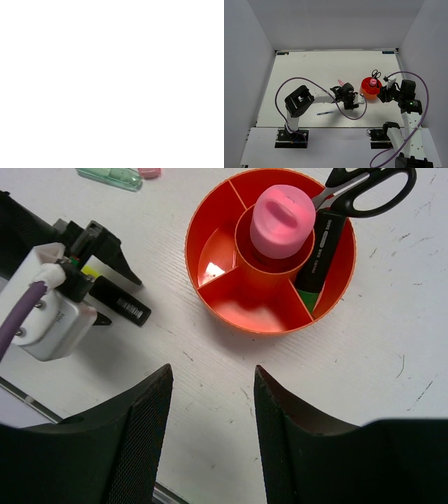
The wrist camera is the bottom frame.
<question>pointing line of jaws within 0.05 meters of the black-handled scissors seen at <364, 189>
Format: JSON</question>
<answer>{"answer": false}</answer>
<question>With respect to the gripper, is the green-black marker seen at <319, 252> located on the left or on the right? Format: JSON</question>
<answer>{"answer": "right"}</answer>
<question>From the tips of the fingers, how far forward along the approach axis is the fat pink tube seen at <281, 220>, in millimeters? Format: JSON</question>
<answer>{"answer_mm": 90}</answer>
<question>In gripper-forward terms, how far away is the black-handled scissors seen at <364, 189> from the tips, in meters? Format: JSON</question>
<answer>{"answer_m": 0.149}</answer>
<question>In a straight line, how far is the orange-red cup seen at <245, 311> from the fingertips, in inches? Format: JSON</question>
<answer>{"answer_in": 6.4}</answer>
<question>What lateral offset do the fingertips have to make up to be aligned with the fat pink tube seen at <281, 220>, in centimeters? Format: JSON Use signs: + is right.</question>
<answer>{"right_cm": 4.3}</answer>
